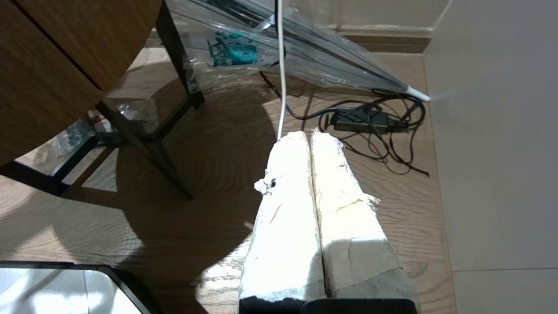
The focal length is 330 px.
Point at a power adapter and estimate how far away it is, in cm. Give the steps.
Pixel: (354, 121)
Edge pixels: (331, 118), (406, 124)
Size in pixels = sqrt((406 - 331)^2 + (124 - 118)^2) = 75 px
Actual size: about 13.2 cm
Depth = focal length * actual size / size in pixels = 330 * 13.2 / 75 = 58.1 cm
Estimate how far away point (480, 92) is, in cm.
40.8
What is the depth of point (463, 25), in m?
0.464
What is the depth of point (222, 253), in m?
0.494
